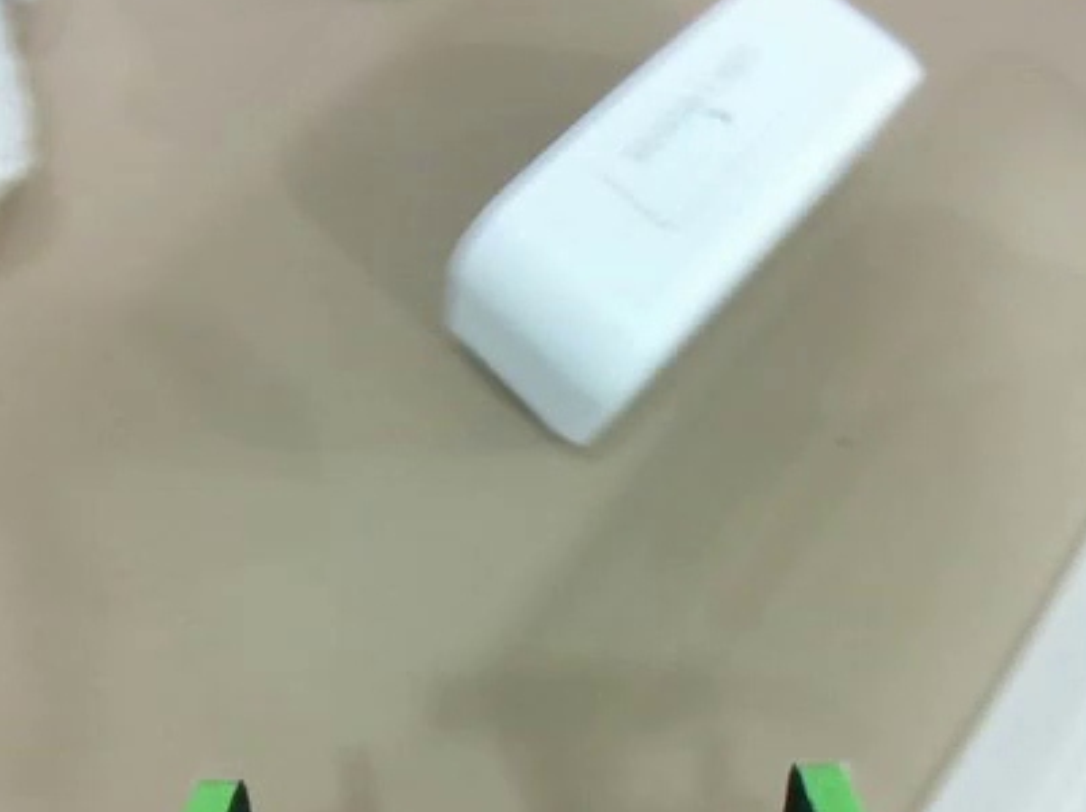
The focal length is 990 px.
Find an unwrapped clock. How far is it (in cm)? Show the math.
Location: (681, 196)
Endpoints: (591, 114), (756, 266)
Apparent size = sqrt((756 - 591)^2 + (266 - 114)^2) = 224 px
Physical size ≈ 5.1 cm
Distance from the camera = focal length * physical size / apparent size = 990 * 5.1 / 224 = 22.5 cm
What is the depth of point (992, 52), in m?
0.312
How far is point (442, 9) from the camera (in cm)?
28.7
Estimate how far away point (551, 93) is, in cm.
28.7
